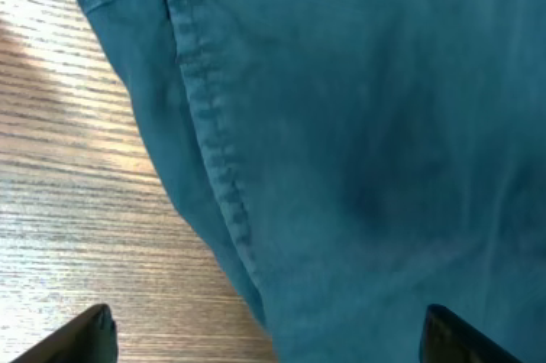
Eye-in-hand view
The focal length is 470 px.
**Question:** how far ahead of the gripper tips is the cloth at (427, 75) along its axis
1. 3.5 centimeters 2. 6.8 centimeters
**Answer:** 2. 6.8 centimeters

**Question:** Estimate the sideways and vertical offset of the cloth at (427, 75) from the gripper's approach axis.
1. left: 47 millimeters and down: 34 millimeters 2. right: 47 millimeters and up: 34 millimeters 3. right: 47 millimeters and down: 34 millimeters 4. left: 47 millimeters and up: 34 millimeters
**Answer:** 2. right: 47 millimeters and up: 34 millimeters

